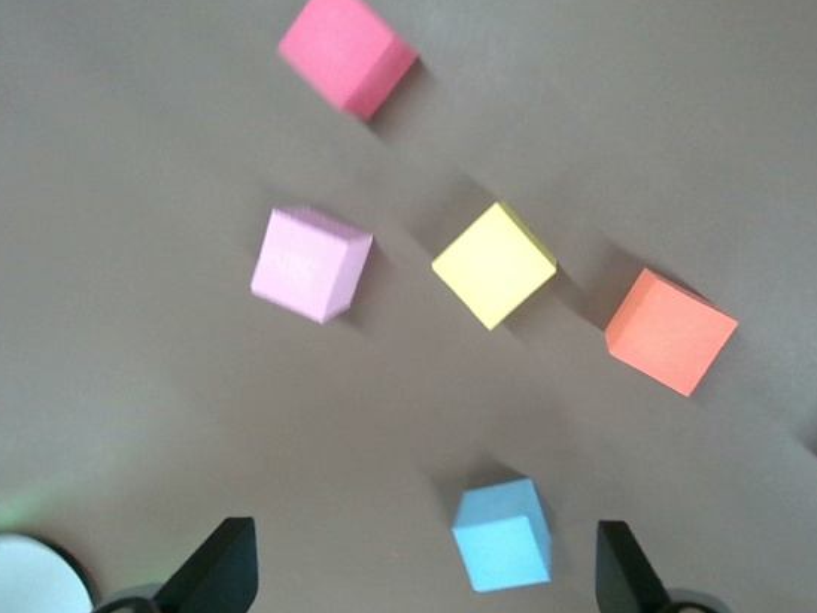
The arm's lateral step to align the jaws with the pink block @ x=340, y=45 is 69 millimetres left.
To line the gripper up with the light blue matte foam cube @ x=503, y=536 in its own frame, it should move 41 millimetres right and 118 millimetres down.
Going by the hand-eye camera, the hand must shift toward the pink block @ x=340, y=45 up.
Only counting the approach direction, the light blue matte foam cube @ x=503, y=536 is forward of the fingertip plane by 272 millimetres.
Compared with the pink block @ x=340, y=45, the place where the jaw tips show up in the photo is lower.
